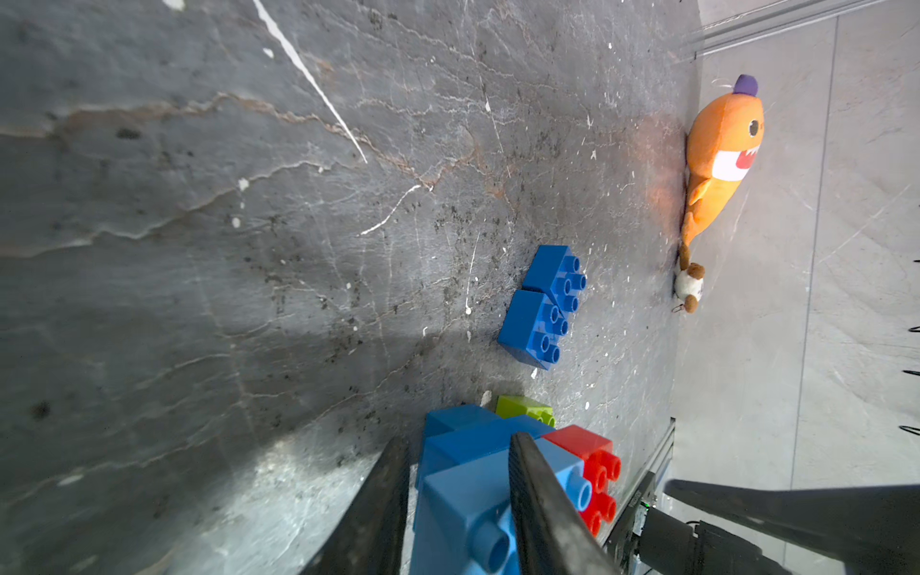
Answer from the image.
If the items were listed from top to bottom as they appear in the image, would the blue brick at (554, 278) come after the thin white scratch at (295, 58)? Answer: yes
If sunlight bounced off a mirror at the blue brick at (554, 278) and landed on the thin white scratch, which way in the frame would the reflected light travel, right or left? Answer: left
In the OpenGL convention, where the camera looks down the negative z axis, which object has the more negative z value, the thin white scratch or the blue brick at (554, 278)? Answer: the blue brick
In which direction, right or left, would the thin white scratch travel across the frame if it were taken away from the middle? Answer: left
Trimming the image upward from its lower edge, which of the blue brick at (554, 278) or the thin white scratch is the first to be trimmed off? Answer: the blue brick
